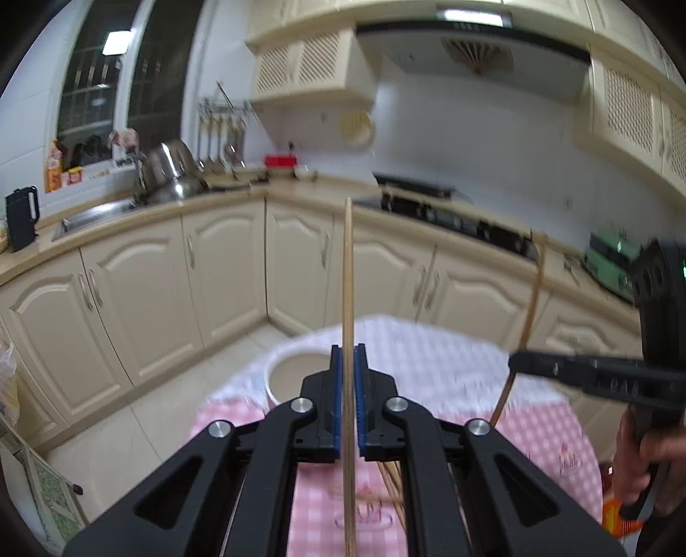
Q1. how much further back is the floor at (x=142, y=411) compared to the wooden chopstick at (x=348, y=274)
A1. 66.6 centimeters.

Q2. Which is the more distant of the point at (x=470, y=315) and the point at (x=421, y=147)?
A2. The point at (x=421, y=147).

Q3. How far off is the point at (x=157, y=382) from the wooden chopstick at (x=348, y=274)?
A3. 127.0 centimeters.

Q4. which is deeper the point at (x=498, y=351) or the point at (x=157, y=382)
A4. The point at (x=157, y=382).

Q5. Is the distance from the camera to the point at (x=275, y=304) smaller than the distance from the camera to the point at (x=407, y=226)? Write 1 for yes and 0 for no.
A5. 0

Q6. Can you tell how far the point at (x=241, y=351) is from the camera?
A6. 128.8 centimeters.

